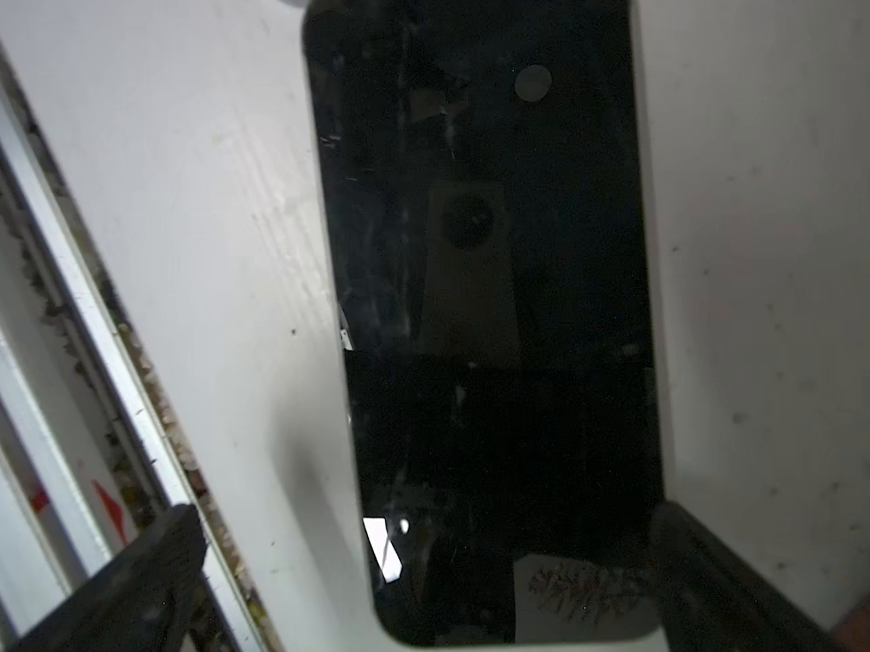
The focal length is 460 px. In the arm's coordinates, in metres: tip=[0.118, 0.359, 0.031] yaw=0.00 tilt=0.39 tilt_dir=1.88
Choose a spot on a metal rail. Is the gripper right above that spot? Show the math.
Metal rail: at (11, 260)
Spot straight below the gripper: (427, 492)
Offset right in the image ≈ -0.118 m
Offset up in the image ≈ 0.049 m
Image right, in the arm's axes = (cos(yaw), sin(yaw)) = (cos(0.00), sin(0.00)) = (1.000, 0.000)
Image up, in the arm's axes = (-sin(yaw), cos(yaw)) = (0.000, 1.000)
Move = offset right × image right + offset up × image up = -0.118 × (1.000, 0.000) + 0.049 × (0.000, 1.000) = (-0.118, 0.049) m
New position = tip + move = (0.118, 0.359) + (-0.118, 0.049) = (0.000, 0.408) m
Length of the move = √((-0.118)² + 0.049²) = 0.128 m
Lined up (within 0.02 m)? 0.128 ≥ 0.02, so no
